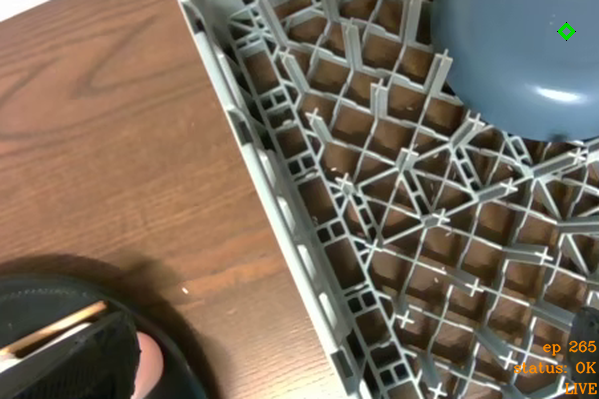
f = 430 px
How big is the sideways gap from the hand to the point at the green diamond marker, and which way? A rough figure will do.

Looks like 15 cm right.

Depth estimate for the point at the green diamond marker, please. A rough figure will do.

It's roughly 30 cm from the lens.

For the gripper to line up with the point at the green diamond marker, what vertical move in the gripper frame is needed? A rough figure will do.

You need 5 cm up.

